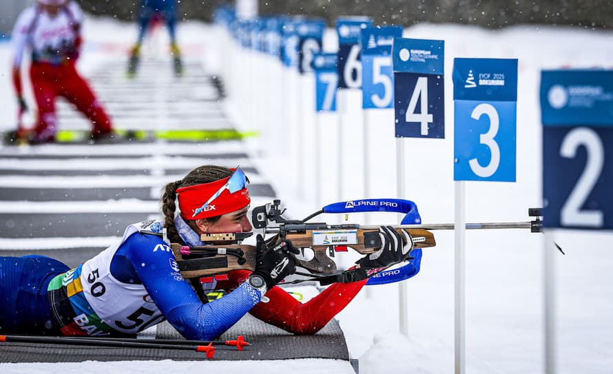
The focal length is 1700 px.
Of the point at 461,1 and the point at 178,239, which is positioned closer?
the point at 178,239

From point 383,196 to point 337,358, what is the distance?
383 inches

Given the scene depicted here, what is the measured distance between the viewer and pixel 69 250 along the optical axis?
13211 mm

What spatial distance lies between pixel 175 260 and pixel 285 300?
3.61 ft

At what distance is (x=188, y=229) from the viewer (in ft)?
25.4

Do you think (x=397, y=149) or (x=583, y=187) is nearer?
(x=583, y=187)

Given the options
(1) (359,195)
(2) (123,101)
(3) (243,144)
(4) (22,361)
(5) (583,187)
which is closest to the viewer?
(5) (583,187)

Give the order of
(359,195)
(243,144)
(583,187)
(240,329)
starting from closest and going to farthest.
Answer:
(583,187)
(240,329)
(359,195)
(243,144)

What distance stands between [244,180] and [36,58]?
16.4 meters

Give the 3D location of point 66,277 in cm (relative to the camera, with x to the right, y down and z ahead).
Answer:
(-112, 42, 794)

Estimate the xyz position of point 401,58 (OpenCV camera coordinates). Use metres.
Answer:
(0.50, -0.68, 9.00)

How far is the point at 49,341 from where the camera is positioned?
7.81 m

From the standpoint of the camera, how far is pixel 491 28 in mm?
45031

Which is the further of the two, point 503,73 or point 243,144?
point 243,144

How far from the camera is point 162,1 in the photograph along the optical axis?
4528 centimetres

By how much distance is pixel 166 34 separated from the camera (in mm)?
62906

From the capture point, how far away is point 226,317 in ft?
24.5

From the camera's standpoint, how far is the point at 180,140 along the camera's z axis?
25172 millimetres

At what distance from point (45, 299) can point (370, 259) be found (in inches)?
61.6

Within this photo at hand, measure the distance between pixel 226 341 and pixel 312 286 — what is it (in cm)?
316

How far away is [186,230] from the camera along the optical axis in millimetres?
7738

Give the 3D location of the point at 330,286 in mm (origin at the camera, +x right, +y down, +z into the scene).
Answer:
(115, 483, 8227)

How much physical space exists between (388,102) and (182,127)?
53.4 feet
